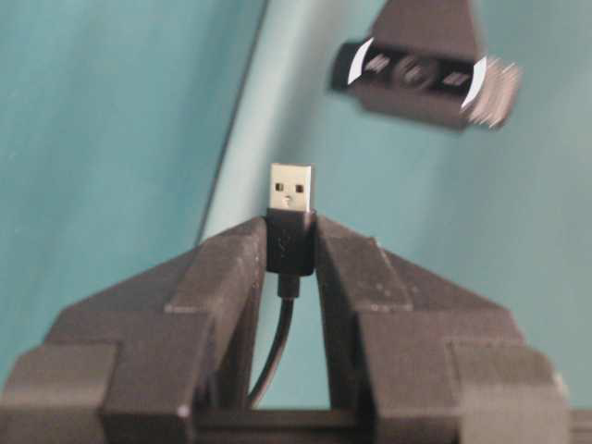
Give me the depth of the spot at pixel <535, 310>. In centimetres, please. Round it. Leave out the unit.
50
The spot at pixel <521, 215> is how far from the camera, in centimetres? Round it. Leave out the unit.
51
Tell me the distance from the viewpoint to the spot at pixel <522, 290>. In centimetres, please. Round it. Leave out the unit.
50
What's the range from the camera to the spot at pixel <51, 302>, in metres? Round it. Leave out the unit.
0.38
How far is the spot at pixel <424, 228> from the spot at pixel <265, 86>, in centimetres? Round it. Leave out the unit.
18
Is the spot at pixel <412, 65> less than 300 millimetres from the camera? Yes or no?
yes
